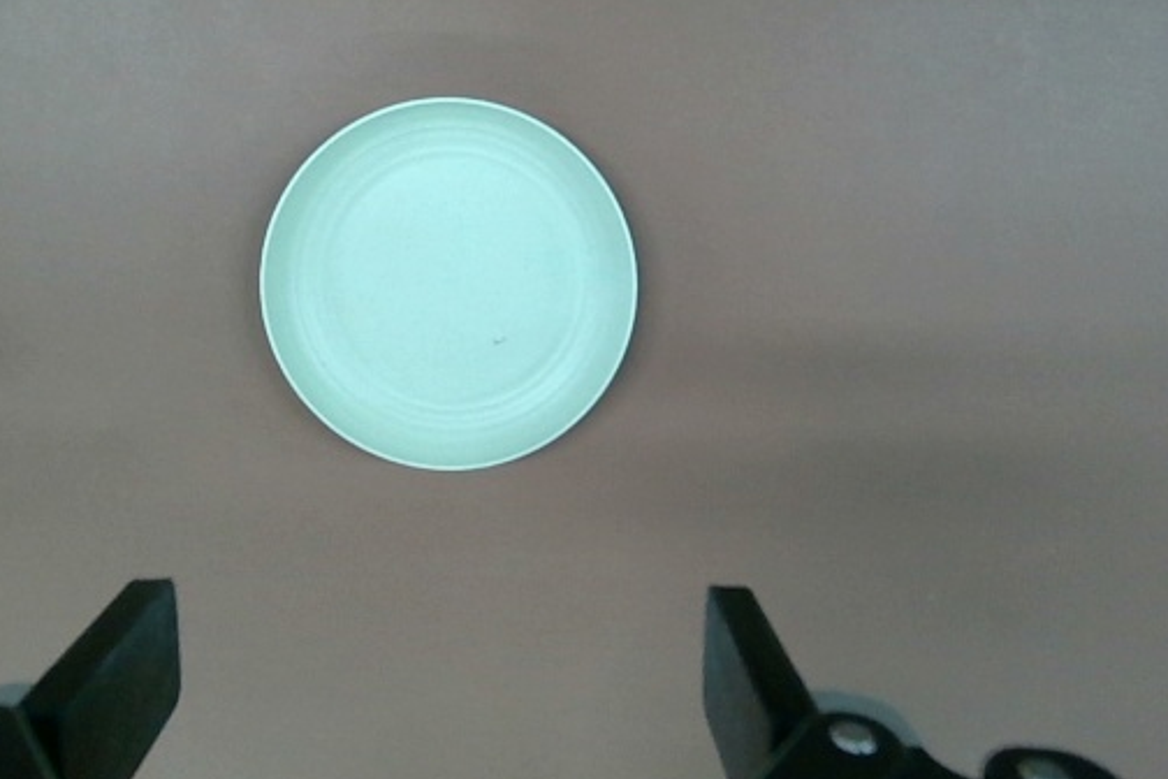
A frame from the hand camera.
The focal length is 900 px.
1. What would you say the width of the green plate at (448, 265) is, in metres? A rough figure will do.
0.23 metres
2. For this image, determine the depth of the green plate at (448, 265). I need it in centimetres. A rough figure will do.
56 centimetres
